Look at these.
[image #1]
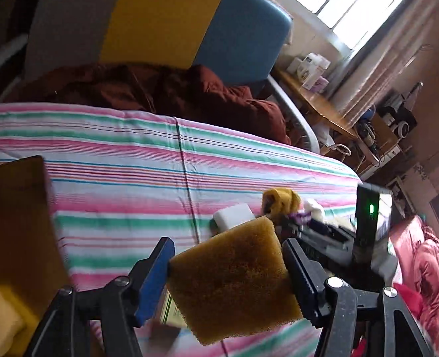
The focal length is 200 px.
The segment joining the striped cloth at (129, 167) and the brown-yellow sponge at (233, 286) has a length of 223 mm.
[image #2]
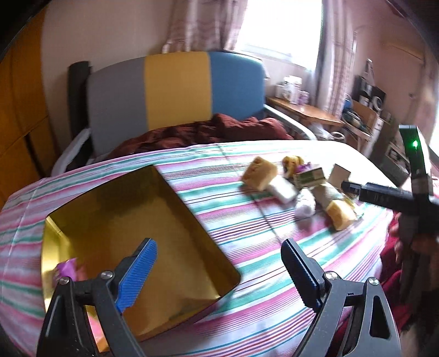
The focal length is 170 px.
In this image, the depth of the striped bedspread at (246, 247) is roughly 256 mm.
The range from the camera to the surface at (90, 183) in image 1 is 219 mm.
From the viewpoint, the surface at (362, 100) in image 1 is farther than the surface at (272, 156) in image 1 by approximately 791 mm.
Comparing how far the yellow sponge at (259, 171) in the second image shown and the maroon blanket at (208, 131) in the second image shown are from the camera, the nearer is the yellow sponge.
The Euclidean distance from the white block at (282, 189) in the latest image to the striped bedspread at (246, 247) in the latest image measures 161 mm.
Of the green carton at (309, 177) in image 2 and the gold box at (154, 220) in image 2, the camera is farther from the green carton.
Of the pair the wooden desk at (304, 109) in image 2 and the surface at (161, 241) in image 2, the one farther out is the wooden desk at (304, 109) in image 2.
